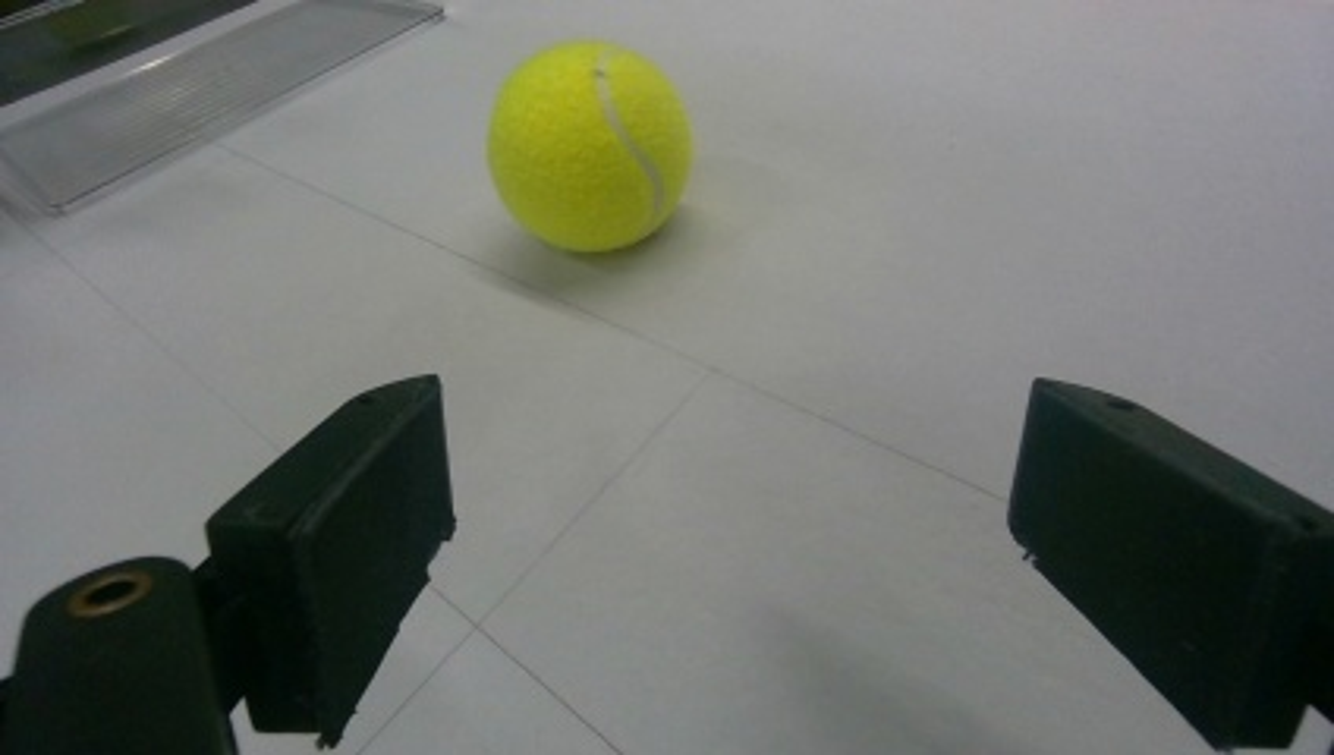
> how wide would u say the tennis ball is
Something like 6.2cm.
